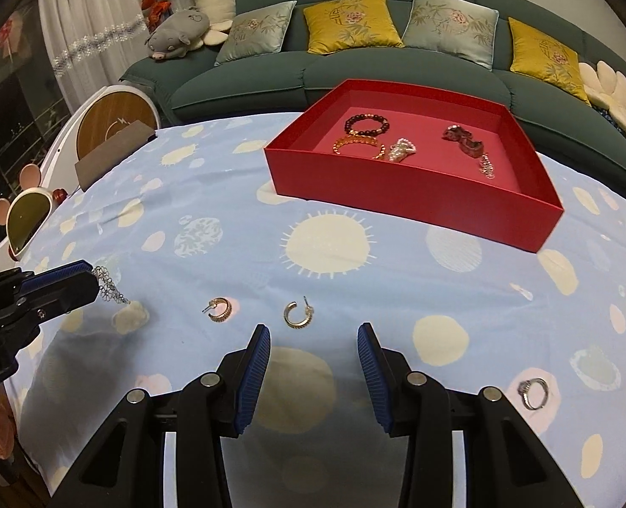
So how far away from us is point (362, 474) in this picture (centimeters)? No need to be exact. About 9 cm
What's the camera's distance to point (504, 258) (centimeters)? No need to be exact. About 16 cm
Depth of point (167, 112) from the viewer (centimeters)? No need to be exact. About 103 cm
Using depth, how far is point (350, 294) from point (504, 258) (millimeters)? About 124 mm
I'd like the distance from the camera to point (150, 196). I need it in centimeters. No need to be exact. About 28 cm
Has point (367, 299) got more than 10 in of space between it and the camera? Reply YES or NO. NO
